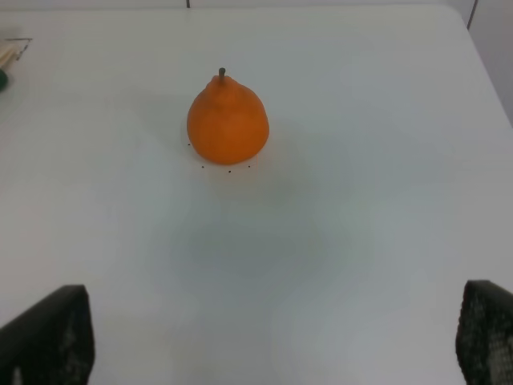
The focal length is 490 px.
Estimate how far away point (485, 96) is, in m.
0.569
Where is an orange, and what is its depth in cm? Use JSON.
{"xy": [227, 121], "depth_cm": 44.8}
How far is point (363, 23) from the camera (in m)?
0.672
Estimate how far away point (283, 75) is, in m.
0.592
